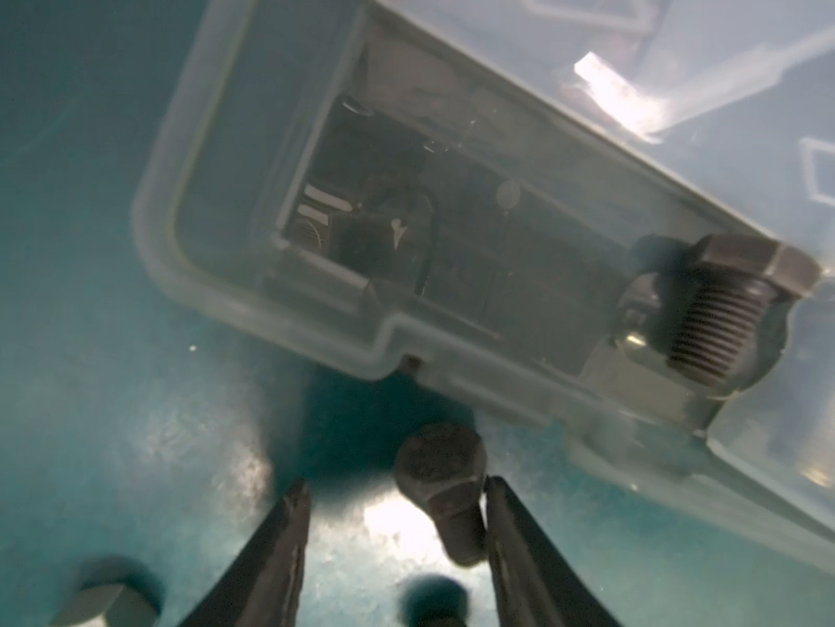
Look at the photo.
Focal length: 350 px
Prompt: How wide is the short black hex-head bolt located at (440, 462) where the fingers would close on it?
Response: about 0.019 m

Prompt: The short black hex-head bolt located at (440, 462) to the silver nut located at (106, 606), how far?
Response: about 0.094 m

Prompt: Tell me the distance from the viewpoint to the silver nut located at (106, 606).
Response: about 0.092 m

